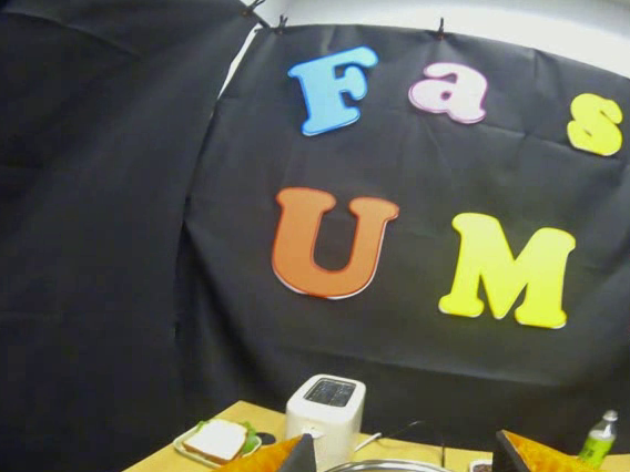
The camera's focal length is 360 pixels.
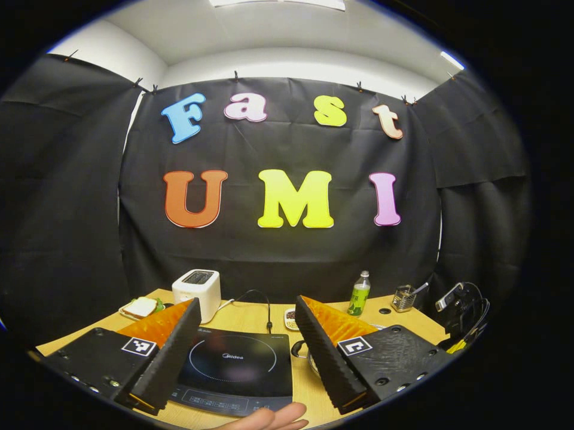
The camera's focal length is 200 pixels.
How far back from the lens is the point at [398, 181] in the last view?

86.9 cm

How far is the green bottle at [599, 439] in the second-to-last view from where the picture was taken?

40.0 cm

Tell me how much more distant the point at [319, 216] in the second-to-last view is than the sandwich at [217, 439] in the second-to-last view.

34.3 cm

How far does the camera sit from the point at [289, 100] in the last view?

85.2 cm

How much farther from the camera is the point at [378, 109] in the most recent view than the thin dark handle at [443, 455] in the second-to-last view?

31.5 cm

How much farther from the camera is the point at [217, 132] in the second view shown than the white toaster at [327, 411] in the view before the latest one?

24.9 cm

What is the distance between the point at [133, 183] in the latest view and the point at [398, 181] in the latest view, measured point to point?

134.6 cm

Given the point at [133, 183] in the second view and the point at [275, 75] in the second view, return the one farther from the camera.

the point at [275, 75] in the second view

